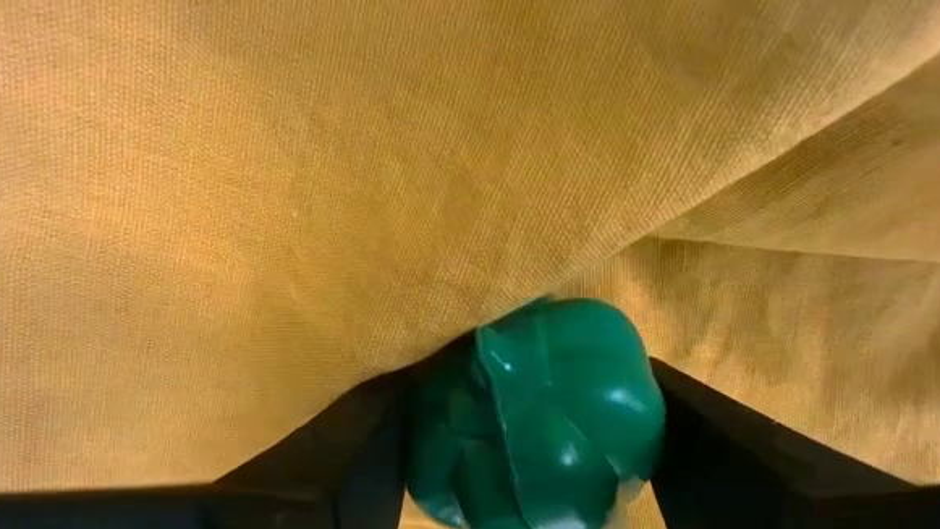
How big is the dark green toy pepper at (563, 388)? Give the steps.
Actual span: about 4.7 cm
Endpoints: (451, 524), (624, 316)
Span in pixels = sqrt((624 - 451)^2 + (524 - 316)^2) = 271 px
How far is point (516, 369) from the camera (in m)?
0.084
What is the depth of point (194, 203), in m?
0.085
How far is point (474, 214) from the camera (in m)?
0.079
